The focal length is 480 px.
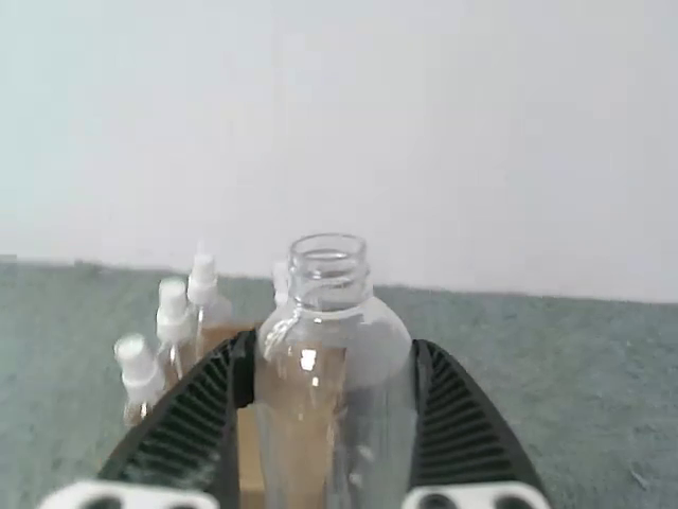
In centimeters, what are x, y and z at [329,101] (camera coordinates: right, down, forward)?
(-2.0, -16.5, 51.1)

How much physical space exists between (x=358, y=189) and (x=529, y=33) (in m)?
0.237

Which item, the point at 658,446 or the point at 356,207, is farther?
the point at 356,207

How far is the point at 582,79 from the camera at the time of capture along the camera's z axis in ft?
1.547

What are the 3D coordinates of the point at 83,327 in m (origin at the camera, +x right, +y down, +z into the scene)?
(-0.292, 0.079, 0.527)

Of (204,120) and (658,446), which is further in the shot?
(204,120)

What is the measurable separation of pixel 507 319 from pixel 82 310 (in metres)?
0.484

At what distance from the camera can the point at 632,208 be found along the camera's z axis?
21.56 inches

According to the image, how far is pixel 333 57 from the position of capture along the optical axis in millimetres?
483

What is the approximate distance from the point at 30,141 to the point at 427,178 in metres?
0.481

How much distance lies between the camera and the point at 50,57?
20.17 inches

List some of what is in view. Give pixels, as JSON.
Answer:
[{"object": "bottle", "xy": [325, 361]}]

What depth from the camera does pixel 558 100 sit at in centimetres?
48.6

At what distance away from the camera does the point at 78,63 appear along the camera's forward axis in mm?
512

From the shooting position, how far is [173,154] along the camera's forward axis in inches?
22.40

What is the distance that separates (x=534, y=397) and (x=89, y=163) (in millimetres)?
564

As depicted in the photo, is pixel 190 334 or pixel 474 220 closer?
pixel 190 334

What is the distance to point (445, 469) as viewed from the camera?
8.5 centimetres
